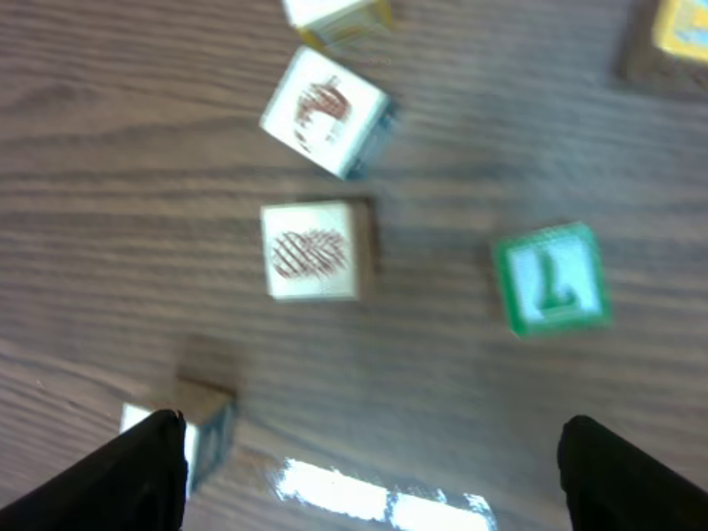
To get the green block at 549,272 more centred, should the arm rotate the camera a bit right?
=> yes
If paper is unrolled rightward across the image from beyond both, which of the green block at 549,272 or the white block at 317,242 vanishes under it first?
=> the white block
